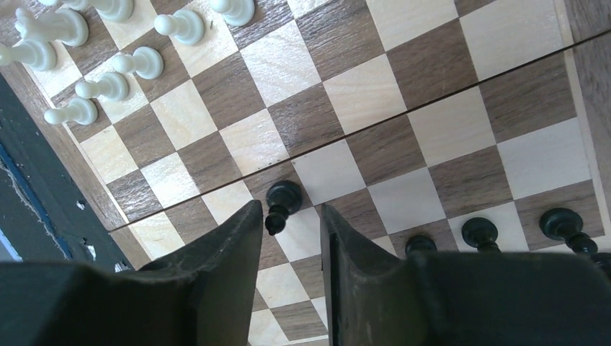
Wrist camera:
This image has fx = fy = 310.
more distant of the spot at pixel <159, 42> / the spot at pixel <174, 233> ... the spot at pixel <174, 233>
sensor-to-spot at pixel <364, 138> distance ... 15 cm
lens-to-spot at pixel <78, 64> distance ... 17 cm
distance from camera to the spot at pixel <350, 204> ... 16 cm
